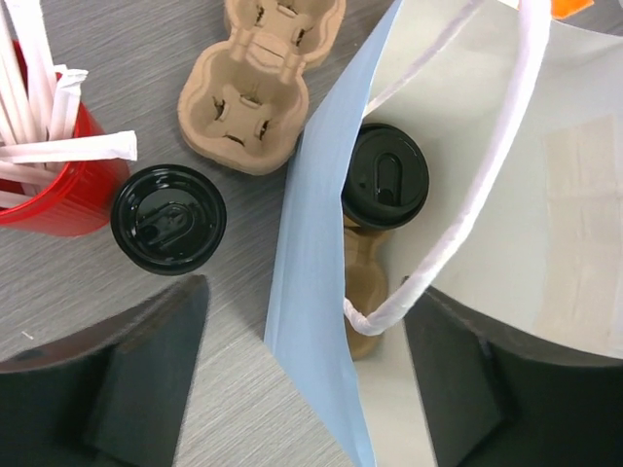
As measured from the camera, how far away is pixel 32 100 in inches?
9.04

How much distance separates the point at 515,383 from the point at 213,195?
290mm

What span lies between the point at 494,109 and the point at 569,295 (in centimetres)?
12.8

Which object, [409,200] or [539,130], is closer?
[539,130]

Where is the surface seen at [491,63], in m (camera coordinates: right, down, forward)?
(0.100, -0.096, 0.211)

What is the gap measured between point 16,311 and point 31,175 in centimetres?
14.7

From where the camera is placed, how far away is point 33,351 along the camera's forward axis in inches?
2.90

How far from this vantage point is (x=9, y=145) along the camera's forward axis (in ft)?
0.809

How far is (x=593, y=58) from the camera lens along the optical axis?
19.1 centimetres

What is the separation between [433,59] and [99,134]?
22.4 centimetres

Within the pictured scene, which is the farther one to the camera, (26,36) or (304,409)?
(304,409)

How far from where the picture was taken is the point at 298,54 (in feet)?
1.262

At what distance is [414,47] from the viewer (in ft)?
0.668

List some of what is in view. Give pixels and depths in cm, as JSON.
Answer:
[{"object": "empty carrier tray", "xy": [258, 87], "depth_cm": 35.8}]

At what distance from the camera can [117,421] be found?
0.253 feet

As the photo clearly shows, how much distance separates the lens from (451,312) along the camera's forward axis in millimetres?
101

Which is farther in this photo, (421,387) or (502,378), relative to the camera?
(421,387)

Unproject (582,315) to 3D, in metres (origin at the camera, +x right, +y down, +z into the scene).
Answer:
(0.138, 0.041, 0.194)
